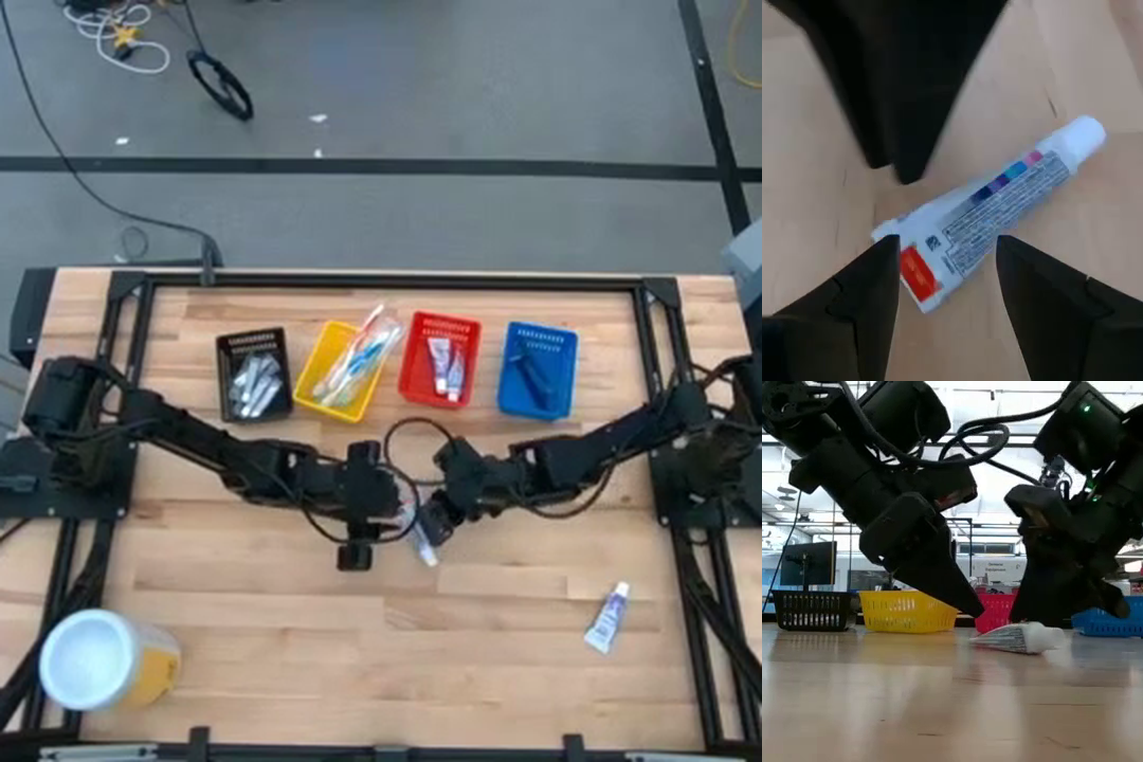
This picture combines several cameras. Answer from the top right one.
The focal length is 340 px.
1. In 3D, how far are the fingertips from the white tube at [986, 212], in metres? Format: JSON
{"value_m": 0.033}
